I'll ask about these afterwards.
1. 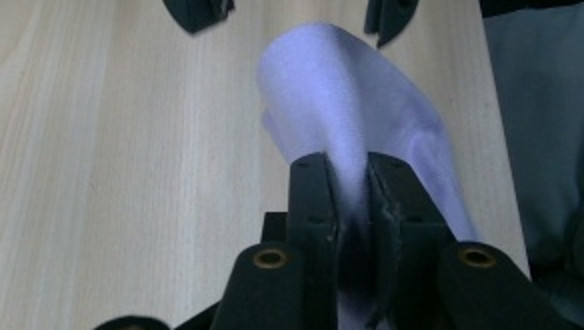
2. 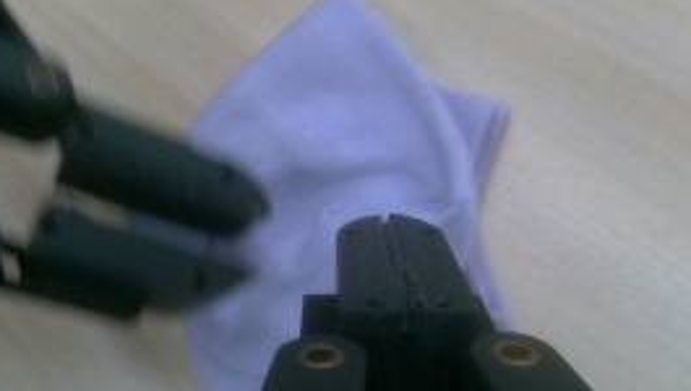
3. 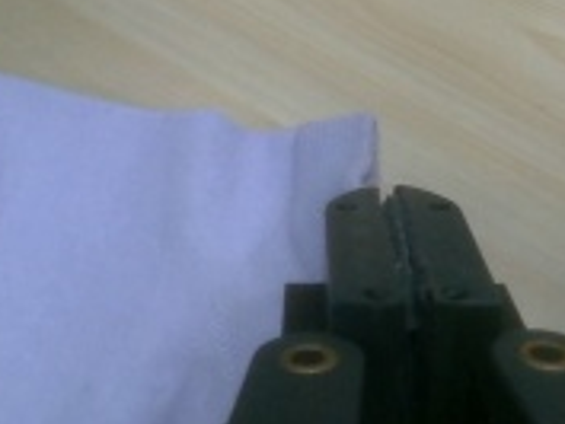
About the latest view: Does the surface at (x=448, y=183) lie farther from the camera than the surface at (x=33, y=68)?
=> No
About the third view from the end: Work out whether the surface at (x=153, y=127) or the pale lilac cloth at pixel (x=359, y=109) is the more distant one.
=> The surface at (x=153, y=127)
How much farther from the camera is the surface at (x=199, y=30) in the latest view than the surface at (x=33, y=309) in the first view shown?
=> 36 millimetres
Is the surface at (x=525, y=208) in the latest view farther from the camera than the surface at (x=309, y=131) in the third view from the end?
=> Yes
